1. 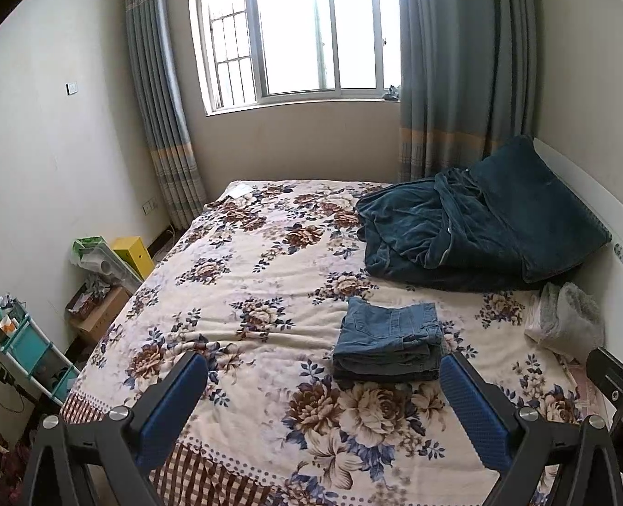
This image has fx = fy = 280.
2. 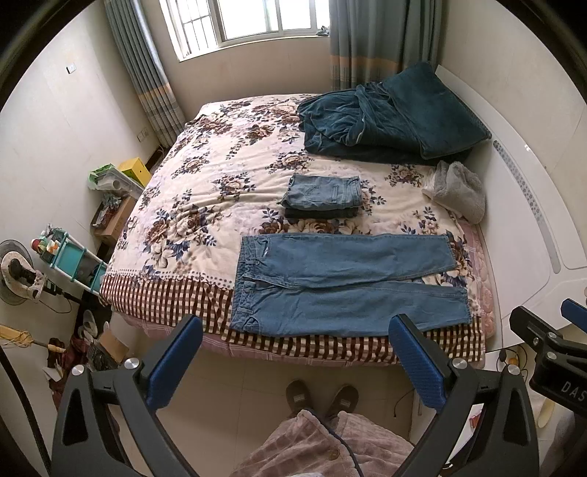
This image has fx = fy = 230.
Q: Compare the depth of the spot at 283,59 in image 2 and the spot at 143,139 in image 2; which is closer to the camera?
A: spot at 283,59 in image 2
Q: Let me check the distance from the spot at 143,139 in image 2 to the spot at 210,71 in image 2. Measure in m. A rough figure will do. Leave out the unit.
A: 1.12
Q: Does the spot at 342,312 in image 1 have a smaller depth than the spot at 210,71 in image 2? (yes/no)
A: Yes.
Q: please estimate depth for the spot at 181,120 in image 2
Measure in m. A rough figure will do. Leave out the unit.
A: 2.09
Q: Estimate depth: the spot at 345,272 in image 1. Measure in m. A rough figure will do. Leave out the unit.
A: 1.18
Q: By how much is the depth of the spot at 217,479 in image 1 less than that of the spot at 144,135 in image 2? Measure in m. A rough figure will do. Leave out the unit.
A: 1.44
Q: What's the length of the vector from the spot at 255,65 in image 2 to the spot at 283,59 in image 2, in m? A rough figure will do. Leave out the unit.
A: 0.29
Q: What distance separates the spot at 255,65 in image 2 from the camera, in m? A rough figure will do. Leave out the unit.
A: 1.68
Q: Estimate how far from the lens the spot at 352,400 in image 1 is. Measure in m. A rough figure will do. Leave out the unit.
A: 0.73
